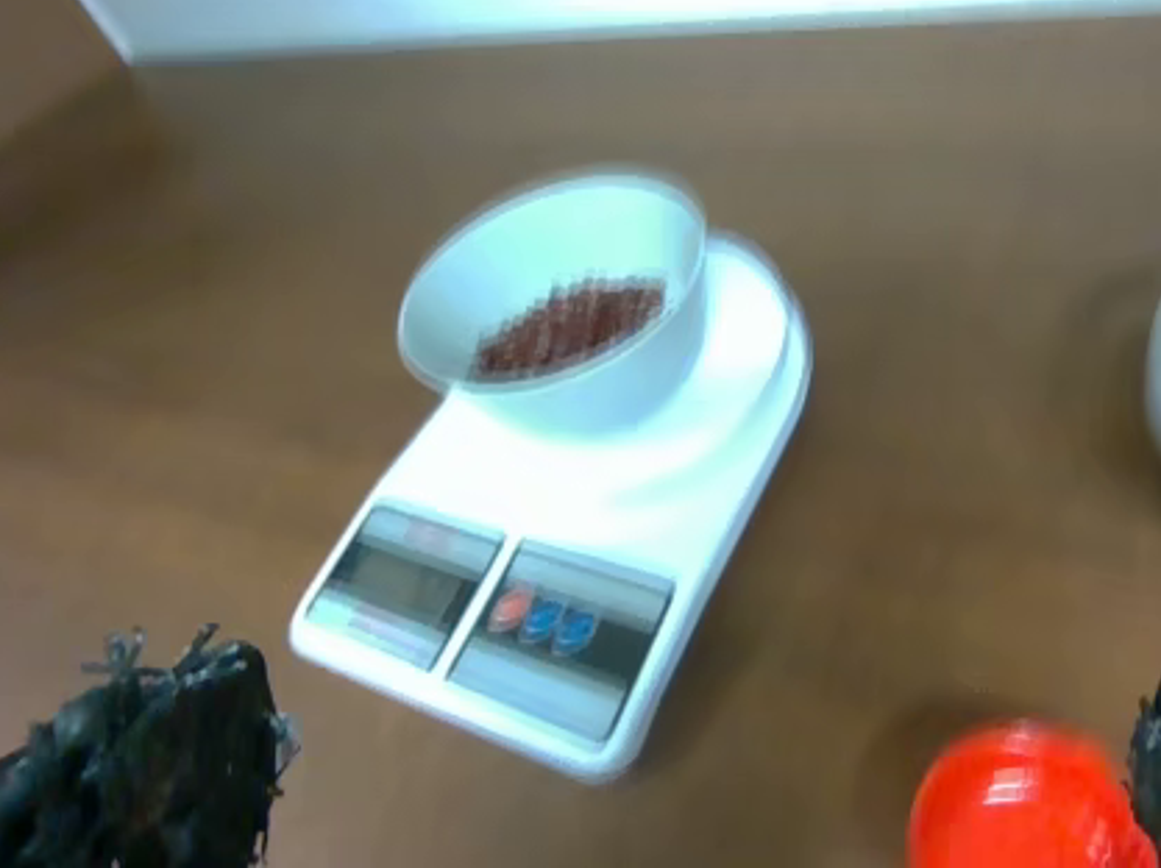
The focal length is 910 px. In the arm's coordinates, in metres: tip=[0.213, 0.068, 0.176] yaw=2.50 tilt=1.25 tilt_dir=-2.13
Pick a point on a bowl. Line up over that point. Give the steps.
Bowl: at (605, 223)
Going straight down, the gripper lands: below the image
Error right in the image ≈ -0.079 m
Error up in the image ≈ 0.276 m
Image right, in the arm's axes = (cos(yaw), sin(yaw)) = (cos(2.50), sin(2.50)) = (-0.801, 0.598)
Image up, in the arm's axes = (-sin(yaw), cos(yaw)) = (-0.598, -0.801)
Move = error right × image right + error up × image up = -0.079 × (-0.801, 0.598) + 0.276 × (-0.598, -0.801) = (-0.102, -0.268) m
Target = tip + move = (0.213, 0.068) + (-0.102, -0.268) = (0.111, -0.200) m
Length of the move = √((-0.102)² + (-0.268)²) = 0.287 m
Lined up before the move (within 0.02 m)? 0.287 ≥ 0.02, so no
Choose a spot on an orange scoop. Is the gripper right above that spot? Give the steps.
Orange scoop: at (1020, 808)
Going straight down, the gripper lands: below the image
Error right in the image ≈ 0.041 m
Error up in the image ≈ 0.046 m
Image right, in the arm's axes = (cos(yaw), sin(yaw)) = (cos(2.50), sin(2.50)) = (-0.801, 0.598)
Image up, in the arm's axes = (-sin(yaw), cos(yaw)) = (-0.598, -0.801)
Move = error right × image right + error up × image up = 0.041 × (-0.801, 0.598) + 0.046 × (-0.598, -0.801) = (-0.060, -0.012) m
Target = tip + move = (0.213, 0.068) + (-0.060, -0.012) = (0.153, 0.056) m
Length of the move = √((-0.060)² + (-0.012)²) = 0.061 m
Lined up (within 0.02 m)? 0.061 ≥ 0.02, so no
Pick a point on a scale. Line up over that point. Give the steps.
Scale: at (508, 593)
Going straight down, the gripper lands: below the image
Error right in the image ≈ -0.117 m
Error up in the image ≈ 0.133 m
Image right, in the arm's axes = (cos(yaw), sin(yaw)) = (cos(2.50), sin(2.50)) = (-0.801, 0.598)
Image up, in the arm's axes = (-sin(yaw), cos(yaw)) = (-0.598, -0.801)
Move = error right × image right + error up × image up = -0.117 × (-0.801, 0.598) + 0.133 × (-0.598, -0.801) = (0.014, -0.176) m
Target = tip + move = (0.213, 0.068) + (0.014, -0.176) = (0.227, -0.108) m
Length of the move = √(0.014² + (-0.176)²) = 0.177 m
Lined up before the move (within 0.02 m)? 0.177 ≥ 0.02, so no
